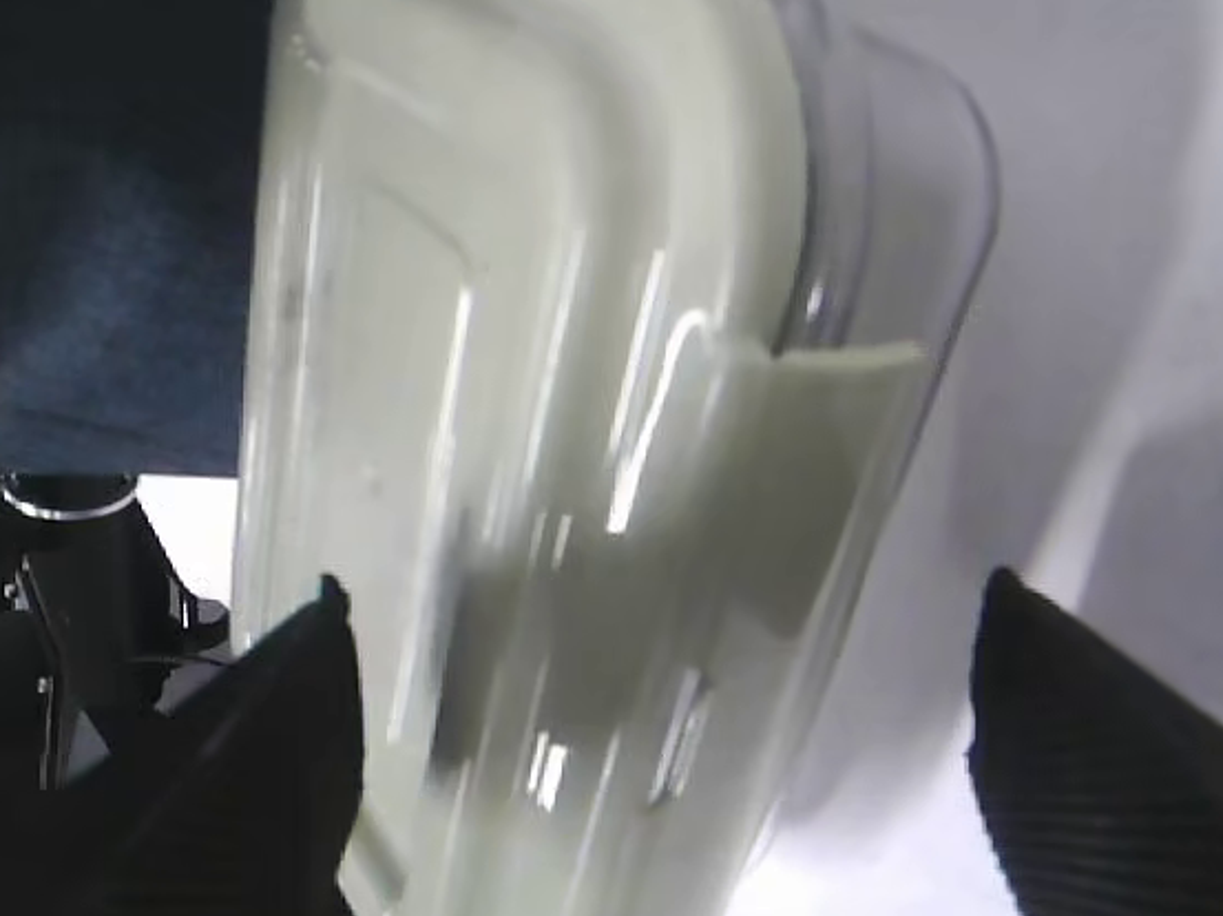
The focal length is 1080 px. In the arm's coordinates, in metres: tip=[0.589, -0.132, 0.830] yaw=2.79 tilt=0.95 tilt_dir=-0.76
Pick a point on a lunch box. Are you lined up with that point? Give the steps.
Lunch box: at (540, 496)
Going straight down, the gripper lands at: (664, 659)
Gap right in the picture ≈ 0.001 m
Gap up in the picture ≈ 0.021 m
Picture right, in the arm's axes = (cos(yaw), sin(yaw)) = (cos(2.79), sin(2.79)) = (-0.939, 0.344)
Picture up, in the arm's axes = (-sin(yaw), cos(yaw)) = (-0.344, -0.939)
Move = gap right × picture right + gap up × picture up = 0.001 × (-0.939, 0.344) + 0.021 × (-0.344, -0.939) = (-0.008, -0.019) m
Goal = tip + move = (0.589, -0.132) + (-0.008, -0.019) = (0.581, -0.151) m
Length of the move = √((-0.008)² + (-0.019)²) = 0.021 m
Lined up (within 0.02 m)? 0.021 ≥ 0.02, so no
